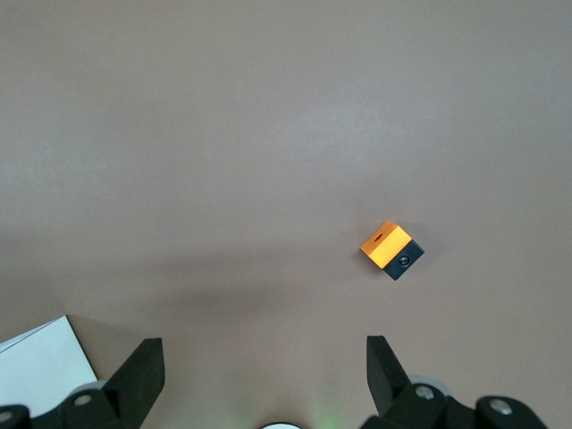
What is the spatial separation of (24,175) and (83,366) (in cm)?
37.6

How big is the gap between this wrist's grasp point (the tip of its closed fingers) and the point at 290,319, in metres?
0.52

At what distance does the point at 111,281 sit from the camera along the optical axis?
0.66m

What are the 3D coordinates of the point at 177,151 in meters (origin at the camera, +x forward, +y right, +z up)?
(0.630, -0.202, 0.118)

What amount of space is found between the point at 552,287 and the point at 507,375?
0.19m

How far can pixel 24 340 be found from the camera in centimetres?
56.1

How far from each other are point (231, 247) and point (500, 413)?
22.83 inches

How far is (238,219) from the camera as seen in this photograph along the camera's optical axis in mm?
642

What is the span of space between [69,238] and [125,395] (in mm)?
645

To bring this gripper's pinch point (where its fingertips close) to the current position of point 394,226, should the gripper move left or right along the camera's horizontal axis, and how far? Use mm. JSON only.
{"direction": "right", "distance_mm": 189}

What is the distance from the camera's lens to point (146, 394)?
5.22 inches

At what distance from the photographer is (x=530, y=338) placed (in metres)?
0.66

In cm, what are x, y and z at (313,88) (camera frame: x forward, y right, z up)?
(61.3, 4.5, 22.6)

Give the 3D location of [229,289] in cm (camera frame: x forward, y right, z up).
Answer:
(65.8, -11.2, -13.9)

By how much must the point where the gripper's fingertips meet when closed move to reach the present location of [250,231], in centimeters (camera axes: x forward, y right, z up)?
(48.1, -5.9, 3.0)

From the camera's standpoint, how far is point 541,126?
0.61 meters

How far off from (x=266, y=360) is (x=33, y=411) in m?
0.38

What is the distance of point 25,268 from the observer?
0.66 meters

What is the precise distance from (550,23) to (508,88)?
12.3 centimetres

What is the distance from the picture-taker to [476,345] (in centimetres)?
66.4

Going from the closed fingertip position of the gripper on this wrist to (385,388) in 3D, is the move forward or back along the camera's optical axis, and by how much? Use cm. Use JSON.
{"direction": "back", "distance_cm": 4.4}

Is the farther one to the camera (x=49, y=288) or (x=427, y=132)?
(x=49, y=288)

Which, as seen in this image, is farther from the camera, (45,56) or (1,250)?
(1,250)

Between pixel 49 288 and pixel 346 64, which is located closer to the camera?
pixel 346 64

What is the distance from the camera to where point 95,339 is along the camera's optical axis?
26.46 inches
